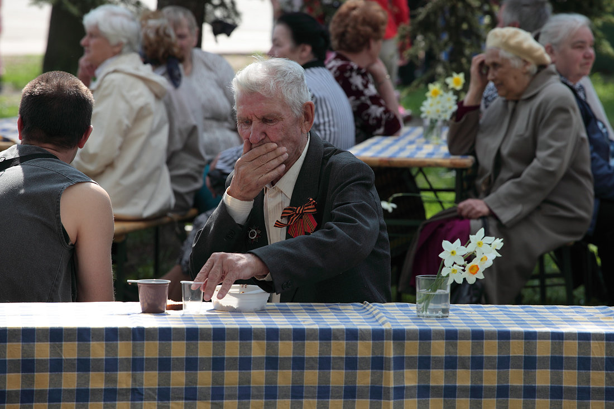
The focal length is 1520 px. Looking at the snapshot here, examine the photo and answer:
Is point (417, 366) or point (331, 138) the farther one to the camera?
point (331, 138)

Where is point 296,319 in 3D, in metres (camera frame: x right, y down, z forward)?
(-0.03, 0.31, 4.05)

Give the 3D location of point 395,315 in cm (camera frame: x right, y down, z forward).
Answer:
(24, 31, 422)

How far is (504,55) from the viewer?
8.93m

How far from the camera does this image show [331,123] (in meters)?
9.75

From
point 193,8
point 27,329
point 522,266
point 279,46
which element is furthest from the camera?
point 193,8

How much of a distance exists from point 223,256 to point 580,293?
311 inches

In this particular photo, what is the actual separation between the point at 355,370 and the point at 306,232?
4.17ft

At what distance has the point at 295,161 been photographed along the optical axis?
206 inches

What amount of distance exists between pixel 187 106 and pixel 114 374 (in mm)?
7006

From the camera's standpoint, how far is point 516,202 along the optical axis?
865 cm

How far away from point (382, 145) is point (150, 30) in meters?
1.93

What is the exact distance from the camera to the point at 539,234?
28.4 feet

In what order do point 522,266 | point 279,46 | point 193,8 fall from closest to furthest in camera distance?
1. point 522,266
2. point 279,46
3. point 193,8

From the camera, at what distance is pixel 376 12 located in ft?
38.7

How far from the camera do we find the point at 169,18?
11.6 metres

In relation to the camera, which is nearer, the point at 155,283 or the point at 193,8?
the point at 155,283

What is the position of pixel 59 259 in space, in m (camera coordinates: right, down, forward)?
(-0.78, 0.17, 4.82)

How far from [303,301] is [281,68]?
0.77m

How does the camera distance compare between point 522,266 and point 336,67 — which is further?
point 336,67

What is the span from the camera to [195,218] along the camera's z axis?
419 inches

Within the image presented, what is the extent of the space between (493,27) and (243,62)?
59.8ft

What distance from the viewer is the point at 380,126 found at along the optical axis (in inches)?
451
